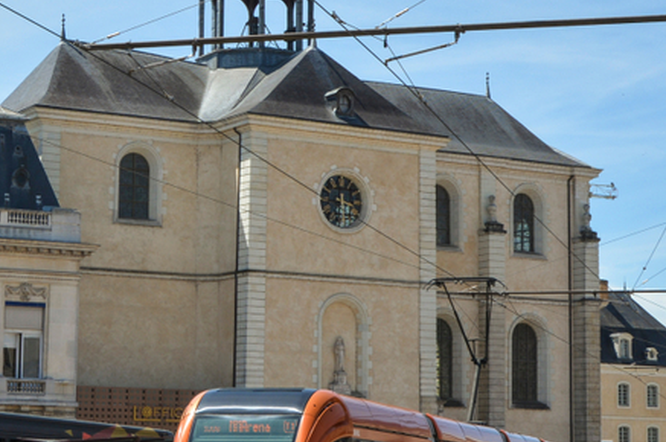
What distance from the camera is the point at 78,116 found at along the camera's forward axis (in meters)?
50.8

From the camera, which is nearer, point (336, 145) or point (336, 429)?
point (336, 429)

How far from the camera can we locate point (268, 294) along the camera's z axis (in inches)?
1963

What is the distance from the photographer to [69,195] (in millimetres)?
50192

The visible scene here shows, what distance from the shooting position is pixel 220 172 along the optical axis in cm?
5230

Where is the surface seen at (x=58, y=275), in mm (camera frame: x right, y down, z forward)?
(-7775, 1534, 44416)

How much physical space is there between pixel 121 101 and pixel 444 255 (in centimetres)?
1368

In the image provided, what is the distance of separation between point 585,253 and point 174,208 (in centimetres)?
1835

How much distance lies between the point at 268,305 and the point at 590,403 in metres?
16.2

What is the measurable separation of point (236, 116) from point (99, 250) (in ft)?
20.3

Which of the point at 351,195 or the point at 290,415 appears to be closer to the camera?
the point at 290,415

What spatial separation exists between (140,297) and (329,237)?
6428 millimetres

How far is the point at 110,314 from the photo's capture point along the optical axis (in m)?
50.3

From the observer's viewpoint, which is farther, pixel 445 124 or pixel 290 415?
pixel 445 124

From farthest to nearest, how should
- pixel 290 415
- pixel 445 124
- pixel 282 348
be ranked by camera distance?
pixel 445 124
pixel 282 348
pixel 290 415

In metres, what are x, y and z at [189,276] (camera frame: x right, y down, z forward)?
(-4.70, 1.83, 51.65)

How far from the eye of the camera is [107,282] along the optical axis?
50.4 metres

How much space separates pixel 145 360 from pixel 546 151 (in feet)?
70.5

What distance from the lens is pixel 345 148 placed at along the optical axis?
52.2 metres

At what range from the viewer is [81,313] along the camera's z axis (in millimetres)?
49682

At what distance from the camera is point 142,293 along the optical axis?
50.8 m

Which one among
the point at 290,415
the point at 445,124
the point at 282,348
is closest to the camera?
the point at 290,415

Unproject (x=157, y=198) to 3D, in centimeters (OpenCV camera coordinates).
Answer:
(-579, -73, 5196)
